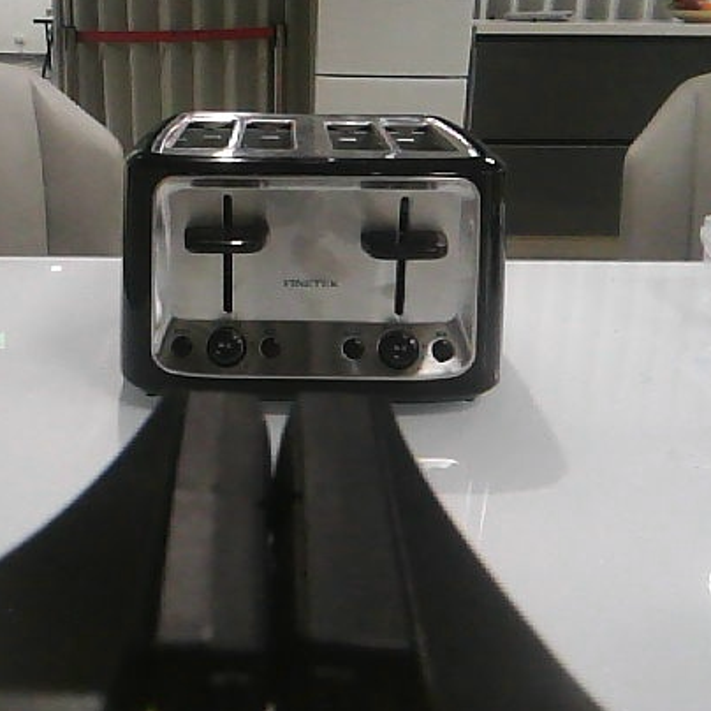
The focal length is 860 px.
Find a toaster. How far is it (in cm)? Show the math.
Location: (312, 273)
Opposite edges: (124, 253), (504, 259)
Size in pixels = √((504 - 124)² + (259 - 253)²) = 380 px
Real size ≈ 25.1 cm
Depth = focal length · real size / size in pixels = 860 · 25.1 / 380 = 56.8 cm
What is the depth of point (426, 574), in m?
0.081
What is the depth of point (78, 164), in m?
1.605
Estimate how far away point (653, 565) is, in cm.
43.7
